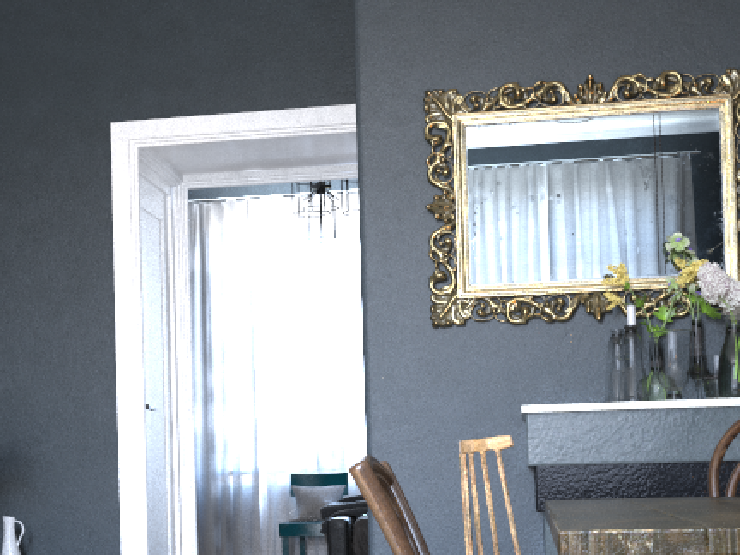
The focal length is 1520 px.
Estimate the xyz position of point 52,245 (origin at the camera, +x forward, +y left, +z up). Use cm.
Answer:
(634, 133, 14)

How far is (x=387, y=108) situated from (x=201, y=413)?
6036 millimetres

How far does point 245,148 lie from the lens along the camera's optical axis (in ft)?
22.1

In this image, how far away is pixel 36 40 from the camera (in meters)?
6.45

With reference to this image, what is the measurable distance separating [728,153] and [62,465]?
2.95 metres

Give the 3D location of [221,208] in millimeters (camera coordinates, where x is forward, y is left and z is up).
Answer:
(10984, 1069, 498)

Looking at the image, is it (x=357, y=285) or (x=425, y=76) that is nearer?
(x=425, y=76)

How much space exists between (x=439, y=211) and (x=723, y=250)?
89 centimetres

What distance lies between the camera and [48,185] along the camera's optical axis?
6366 millimetres

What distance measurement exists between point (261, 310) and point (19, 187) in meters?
4.56

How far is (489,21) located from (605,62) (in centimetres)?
40

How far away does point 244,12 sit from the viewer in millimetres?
6367

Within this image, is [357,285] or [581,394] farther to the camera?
[357,285]

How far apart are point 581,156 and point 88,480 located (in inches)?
98.8

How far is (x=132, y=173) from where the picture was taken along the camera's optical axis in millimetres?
6311

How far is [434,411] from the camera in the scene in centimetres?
495

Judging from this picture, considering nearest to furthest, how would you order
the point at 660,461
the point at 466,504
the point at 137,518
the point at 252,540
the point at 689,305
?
the point at 466,504 → the point at 660,461 → the point at 689,305 → the point at 137,518 → the point at 252,540

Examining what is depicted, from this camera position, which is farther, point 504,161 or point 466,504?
point 504,161

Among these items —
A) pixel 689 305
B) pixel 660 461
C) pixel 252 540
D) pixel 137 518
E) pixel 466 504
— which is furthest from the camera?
pixel 252 540

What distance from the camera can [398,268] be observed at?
5.02m

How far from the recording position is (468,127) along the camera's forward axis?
5034 millimetres

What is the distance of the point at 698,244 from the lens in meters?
4.91

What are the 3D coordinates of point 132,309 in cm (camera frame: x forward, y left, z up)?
(623, 98, -13)
